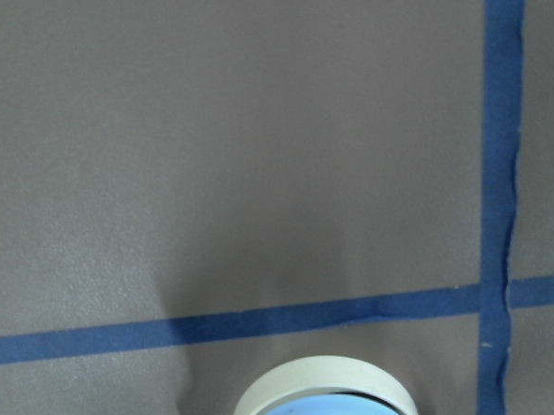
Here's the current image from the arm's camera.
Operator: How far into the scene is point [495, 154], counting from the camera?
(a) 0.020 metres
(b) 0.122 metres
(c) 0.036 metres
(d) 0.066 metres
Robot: b
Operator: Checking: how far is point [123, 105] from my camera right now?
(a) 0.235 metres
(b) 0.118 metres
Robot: b
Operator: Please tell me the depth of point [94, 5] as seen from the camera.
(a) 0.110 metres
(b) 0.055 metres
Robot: a
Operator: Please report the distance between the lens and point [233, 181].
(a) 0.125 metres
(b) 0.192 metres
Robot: a
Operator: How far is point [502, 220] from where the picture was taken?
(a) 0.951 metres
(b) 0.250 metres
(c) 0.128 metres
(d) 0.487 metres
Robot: c
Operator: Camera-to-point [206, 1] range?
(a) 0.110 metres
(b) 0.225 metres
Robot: a
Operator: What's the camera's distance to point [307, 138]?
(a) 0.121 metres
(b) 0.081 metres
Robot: a
